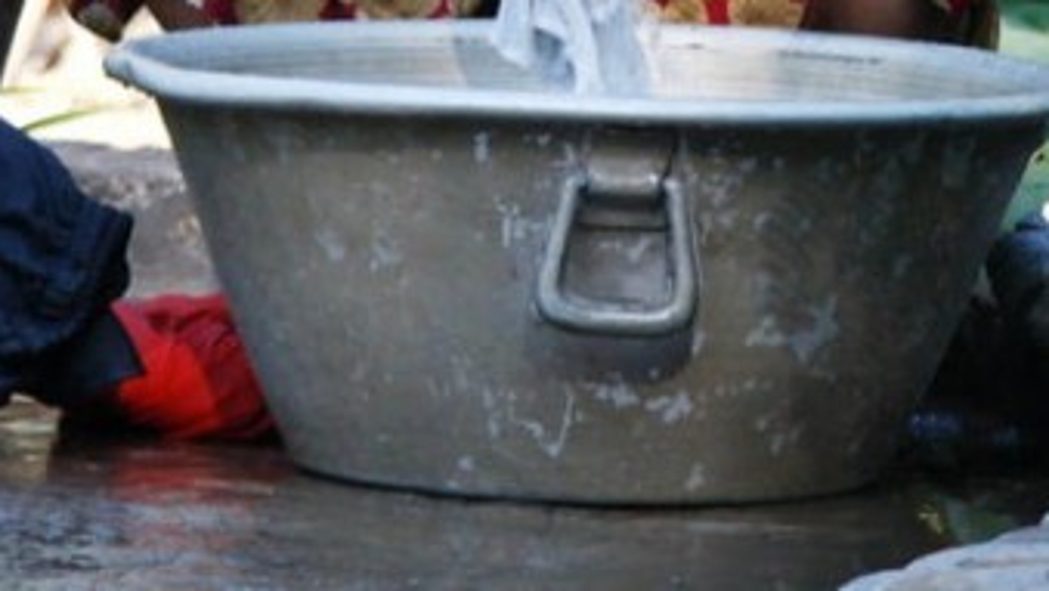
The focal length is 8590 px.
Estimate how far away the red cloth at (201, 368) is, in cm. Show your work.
Edges: (111, 396), (263, 396)
Actual size ≈ 13.7 cm
Size in the image = 263 - 111 = 152 px
Depth = focal length * actual size / size in the image = 8590 * 13.7 / 152 = 774.2 cm
